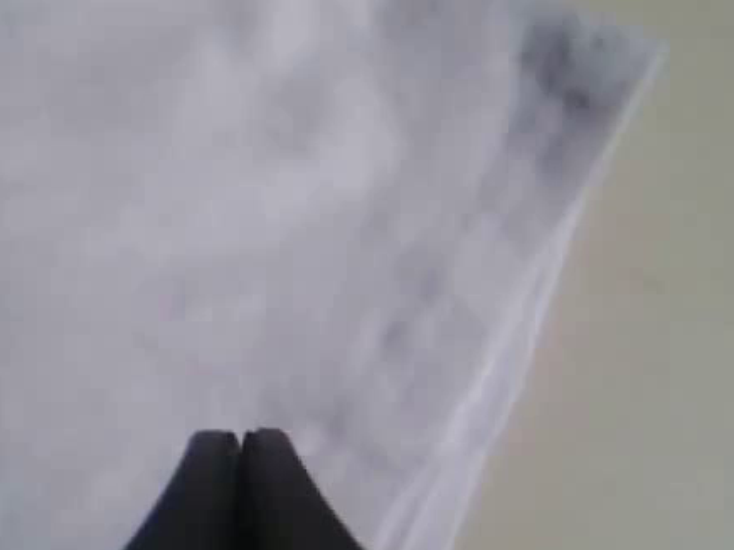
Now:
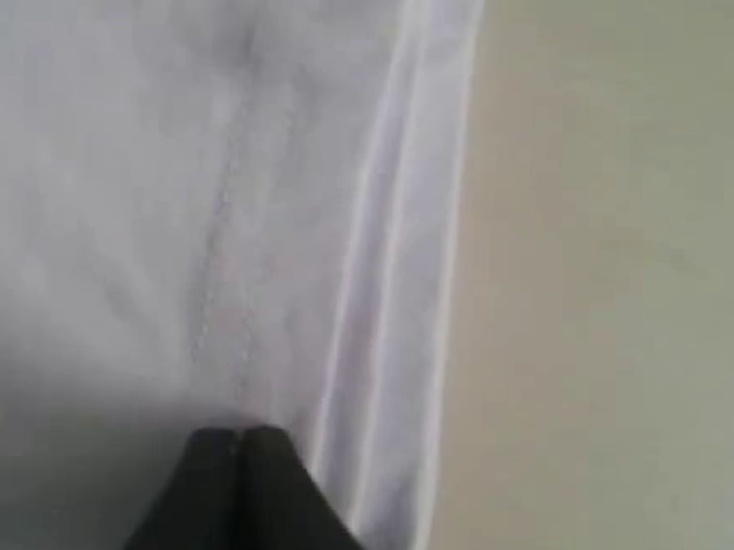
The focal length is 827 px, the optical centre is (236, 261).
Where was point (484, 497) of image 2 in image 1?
out of view
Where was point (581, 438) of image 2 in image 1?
out of view
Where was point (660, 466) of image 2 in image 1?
out of view
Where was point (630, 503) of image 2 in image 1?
out of view
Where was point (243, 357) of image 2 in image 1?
out of view
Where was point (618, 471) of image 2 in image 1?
out of view
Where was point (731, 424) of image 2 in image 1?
out of view
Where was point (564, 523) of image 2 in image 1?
out of view
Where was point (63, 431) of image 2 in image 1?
out of view
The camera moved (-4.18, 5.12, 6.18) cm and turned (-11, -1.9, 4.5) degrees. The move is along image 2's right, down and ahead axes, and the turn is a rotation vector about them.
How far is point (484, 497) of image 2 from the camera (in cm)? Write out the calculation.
Match in image 1: out of view, so can't triangulate
Depth by eye ≈ 12.4 cm
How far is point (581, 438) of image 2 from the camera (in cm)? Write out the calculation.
Match in image 1: out of view, so can't triangulate
Depth by eye ≈ 12.3 cm
